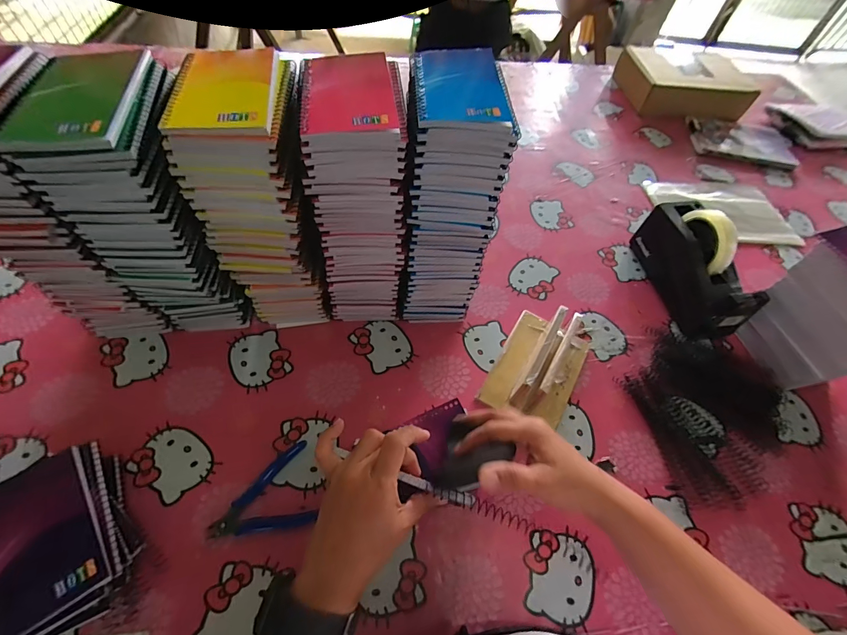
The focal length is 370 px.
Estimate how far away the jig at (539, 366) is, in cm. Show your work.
Endpoints: (564, 305), (518, 410)
Real span ≈ 15.1 cm
Span in the image = √((564 - 518)² + (410 - 305)²) = 115 px
Distance from the camera = focal length · real span / span in the image = 370 · 15.1 / 115 = 48.6 cm
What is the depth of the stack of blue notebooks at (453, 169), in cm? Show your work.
Endpoints: (465, 50), (458, 320)
Real span ≈ 33.1 cm
Span in the image = √((465 - 458)² + (320 - 50)²) = 270 px
Distance from the camera = focal length · real span / span in the image = 370 · 33.1 / 270 = 45.4 cm
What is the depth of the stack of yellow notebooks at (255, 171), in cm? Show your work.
Endpoints: (237, 49), (274, 326)
Real span ≈ 33.0 cm
Span in the image = √((274 - 237)² + (326 - 49)²) = 279 px
Distance from the camera = focal length · real span / span in the image = 370 · 33.0 / 279 = 43.8 cm
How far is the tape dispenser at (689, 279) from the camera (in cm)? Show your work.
Endpoints: (655, 205), (735, 331)
Real span ≈ 22.6 cm
Span in the image = √((735 - 655)² + (331 - 205)²) = 149 px
Distance from the camera = focal length · real span / span in the image = 370 · 22.6 / 149 = 56.1 cm
